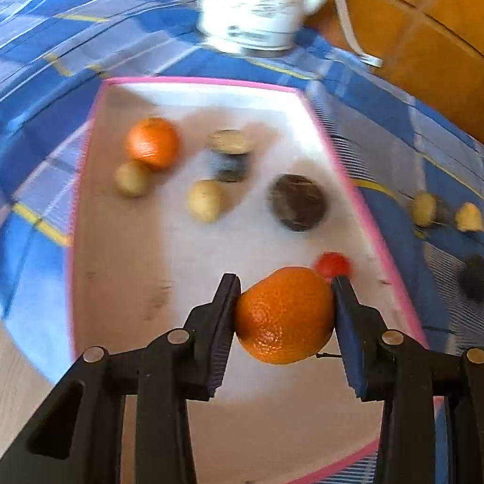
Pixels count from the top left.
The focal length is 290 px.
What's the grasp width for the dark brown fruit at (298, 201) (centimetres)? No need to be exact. 4 cm
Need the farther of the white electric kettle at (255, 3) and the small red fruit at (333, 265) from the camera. The white electric kettle
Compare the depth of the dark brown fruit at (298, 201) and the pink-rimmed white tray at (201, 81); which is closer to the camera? The dark brown fruit
